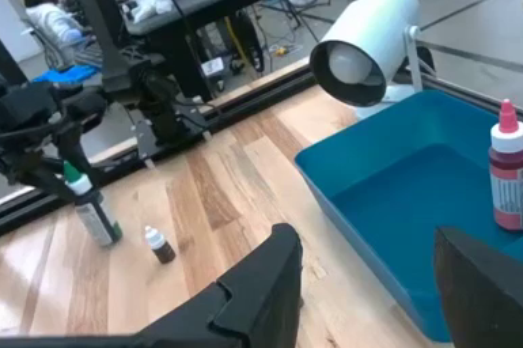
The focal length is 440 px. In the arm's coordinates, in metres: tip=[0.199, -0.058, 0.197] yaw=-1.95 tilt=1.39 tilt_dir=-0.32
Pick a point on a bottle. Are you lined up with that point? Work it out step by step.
Bottle: at (510, 155)
Going straight down, the gripper lands: below the image
Error right in the image: about 0.103 m
Error up in the image: about 0.220 m
Image right, in the arm's axes = (cos(yaw), sin(yaw)) = (cos(-1.95), sin(-1.95)) = (-0.370, -0.929)
Image up, in the arm's axes = (-sin(yaw), cos(yaw)) = (0.929, -0.370)
Move = error right * image right + error up * image up = 0.103 * (-0.370, -0.929) + 0.220 * (0.929, -0.370) = (0.166, -0.177) m
Target = tip + move = (0.199, -0.058) + (0.166, -0.177) = (0.365, -0.235) m
Distance to move = sqrt(0.166^2 + (-0.177)^2) = 0.243 m
Lined up (within 0.02 m)? 0.243 >= 0.02, so no
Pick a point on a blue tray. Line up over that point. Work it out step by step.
Blue tray: at (395, 171)
Going straight down, the gripper lands: below the image
Error right in the image: about 0.013 m
Error up in the image: about 0.362 m
Image right, in the arm's axes = (cos(yaw), sin(yaw)) = (cos(-1.95), sin(-1.95)) = (-0.370, -0.929)
Image up, in the arm's axes = (-sin(yaw), cos(yaw)) = (0.929, -0.370)
Move = error right * image right + error up * image up = 0.013 * (-0.370, -0.929) + 0.362 * (0.929, -0.370) = (0.331, -0.146) m
Target = tip + move = (0.199, -0.058) + (0.331, -0.146) = (0.530, -0.204) m
Distance to move = sqrt(0.331^2 + (-0.146)^2) = 0.362 m
Lined up before the move (within 0.02 m)? 0.362 >= 0.02, so no
